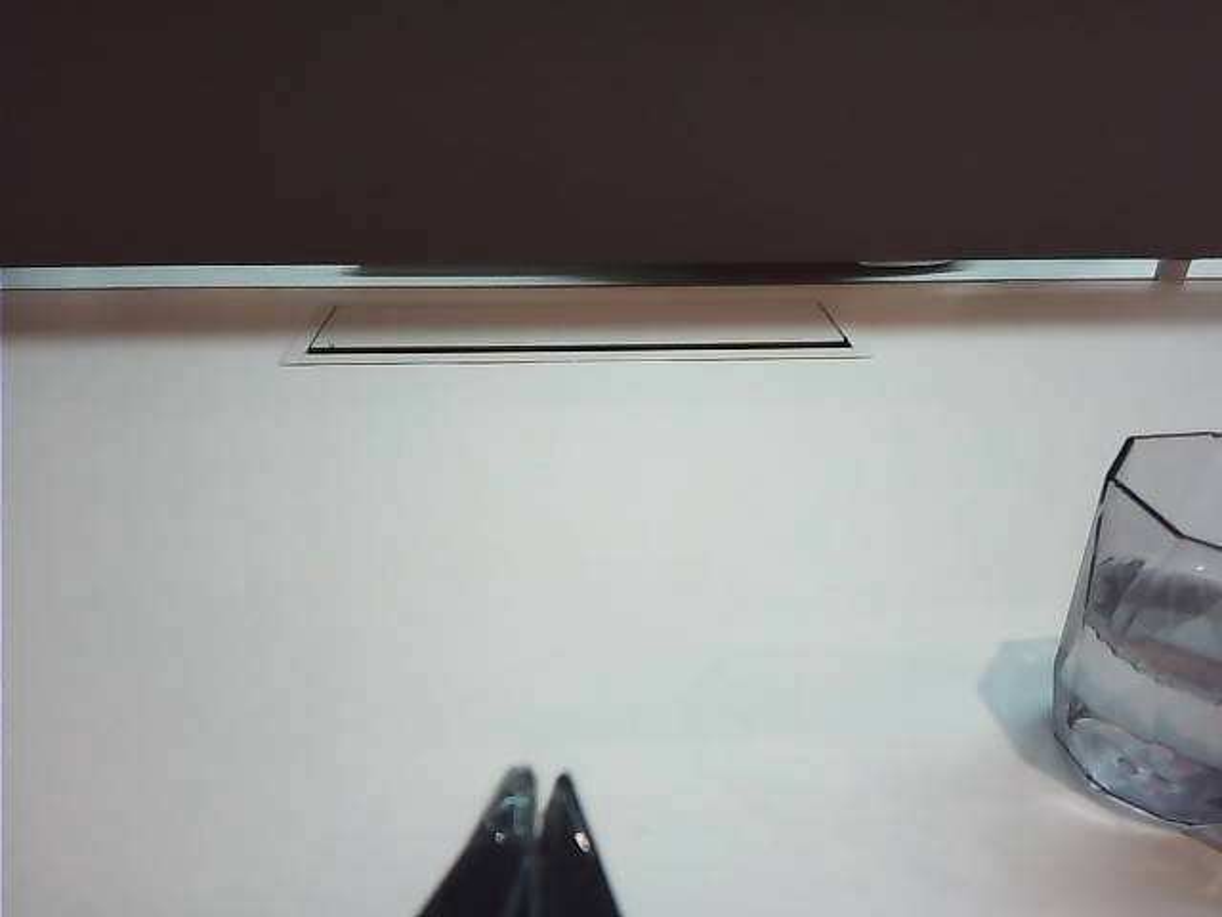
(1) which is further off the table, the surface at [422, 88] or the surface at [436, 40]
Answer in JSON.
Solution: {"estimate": "surface at [436, 40]"}
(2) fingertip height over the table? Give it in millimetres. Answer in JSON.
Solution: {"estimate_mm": 153}
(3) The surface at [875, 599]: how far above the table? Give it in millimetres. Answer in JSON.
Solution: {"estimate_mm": 0}
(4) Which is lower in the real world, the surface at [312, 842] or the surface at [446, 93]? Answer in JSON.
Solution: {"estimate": "surface at [312, 842]"}
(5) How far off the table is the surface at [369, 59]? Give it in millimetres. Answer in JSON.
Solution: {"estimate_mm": 171}
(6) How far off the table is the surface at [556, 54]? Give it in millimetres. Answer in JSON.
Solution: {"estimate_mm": 174}
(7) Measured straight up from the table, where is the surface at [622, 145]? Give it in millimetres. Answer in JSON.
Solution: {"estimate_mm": 114}
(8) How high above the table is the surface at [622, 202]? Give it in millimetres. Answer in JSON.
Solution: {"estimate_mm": 71}
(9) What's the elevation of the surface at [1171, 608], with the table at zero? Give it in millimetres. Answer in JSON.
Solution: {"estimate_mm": 78}
